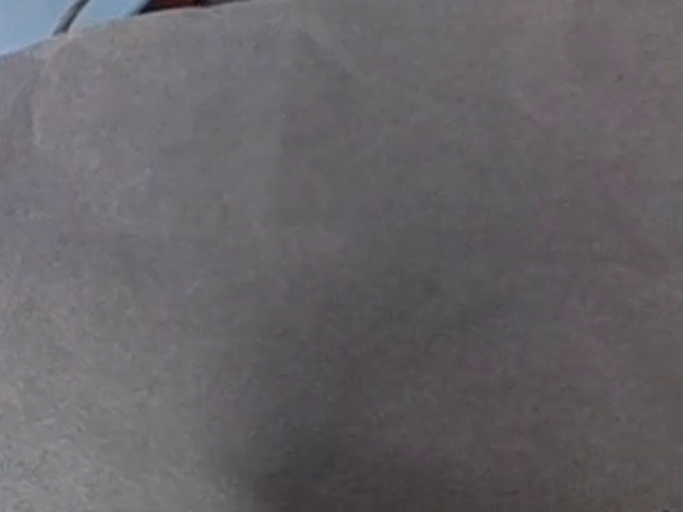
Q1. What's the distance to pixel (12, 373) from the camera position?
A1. 14.6 centimeters

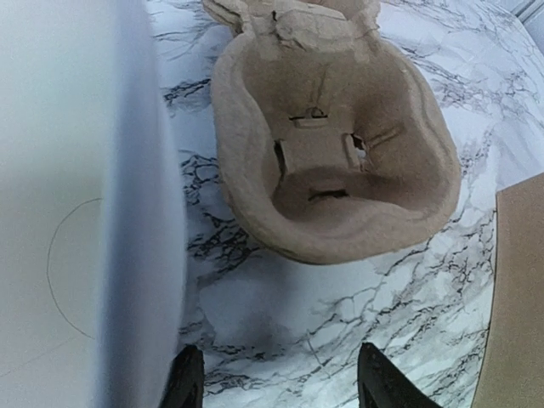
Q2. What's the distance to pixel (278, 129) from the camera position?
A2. 14.2 centimeters

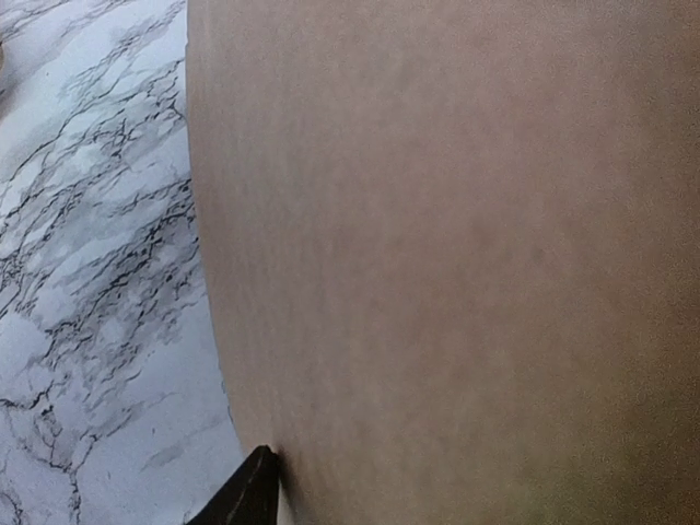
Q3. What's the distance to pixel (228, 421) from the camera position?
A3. 13.4 centimeters

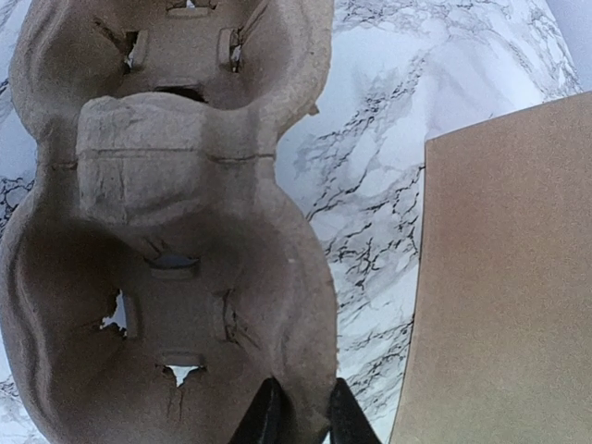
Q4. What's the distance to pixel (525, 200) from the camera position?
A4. 11.2 centimeters

